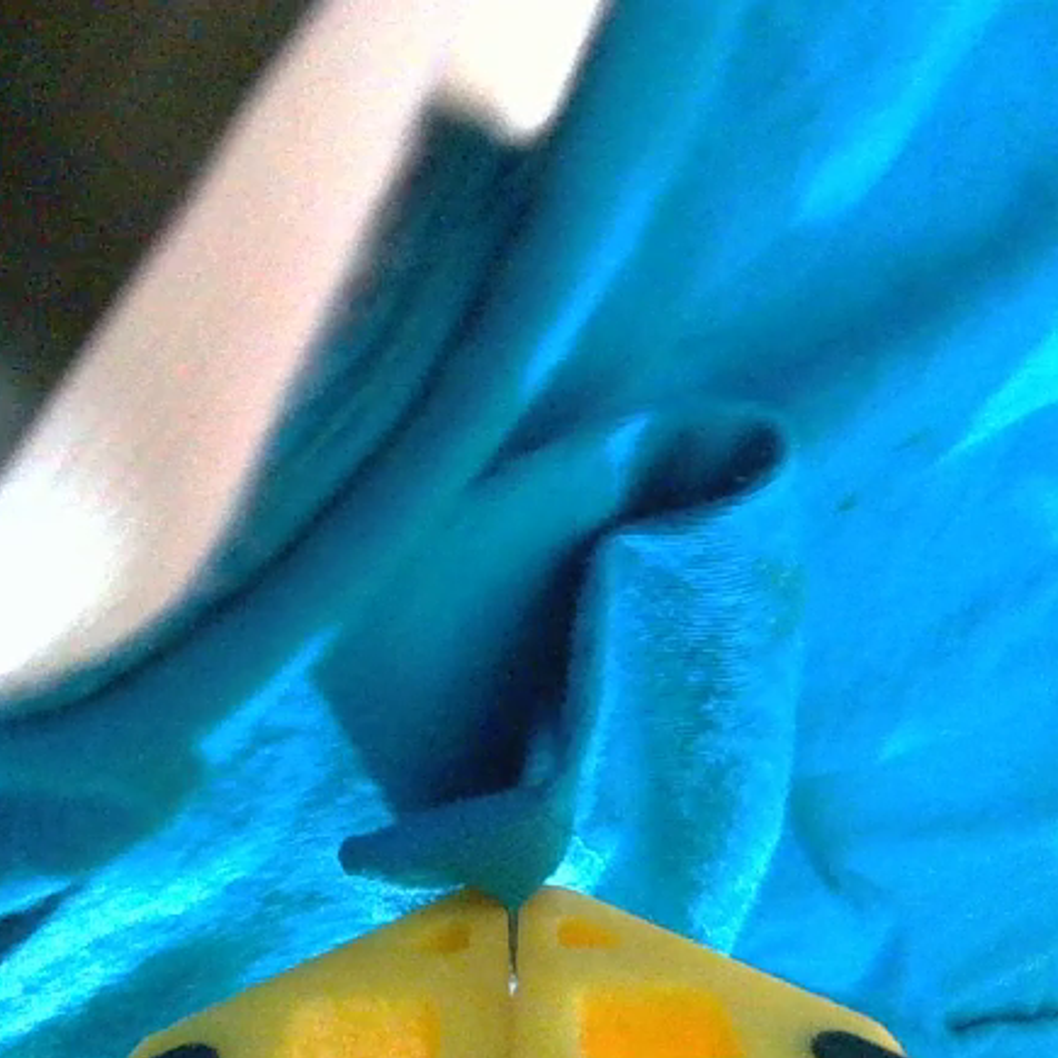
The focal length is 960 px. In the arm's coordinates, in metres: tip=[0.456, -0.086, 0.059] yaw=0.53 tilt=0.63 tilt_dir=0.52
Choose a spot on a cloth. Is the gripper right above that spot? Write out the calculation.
Cloth: pixel (755, 553)
Spot straight below the gripper: (340, 758)
Gap right in the image ≈ 0.058 m
Gap up in the image ≈ 0.017 m
Image right, in the arm's axes = (cos(yaw), sin(yaw)) = (cos(0.53), sin(0.53)) = (0.863, 0.506)
Image up, in the arm's axes = (-sin(yaw), cos(yaw)) = (-0.506, 0.863)
Move = gap right × image right + gap up × image up = 0.058 × (0.863, 0.506) + 0.017 × (-0.506, 0.863) = (0.041, 0.044) m
Goal = tip + move = (0.456, -0.086) + (0.041, 0.044) = (0.497, -0.042) m
Distance to move = √(0.041² + 0.044²) = 0.060 m
Lined up (within 0.02 m)? 0.060 ≥ 0.02, so no
